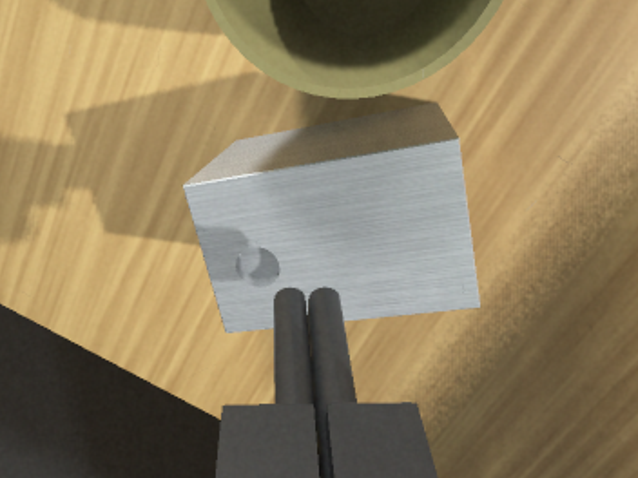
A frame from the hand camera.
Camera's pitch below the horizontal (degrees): 66 deg
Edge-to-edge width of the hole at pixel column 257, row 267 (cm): 1.6 centimeters
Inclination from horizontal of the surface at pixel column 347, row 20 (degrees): 1 deg
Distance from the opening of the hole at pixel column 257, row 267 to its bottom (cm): 0.7 centimeters
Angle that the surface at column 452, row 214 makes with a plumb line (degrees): 90 deg
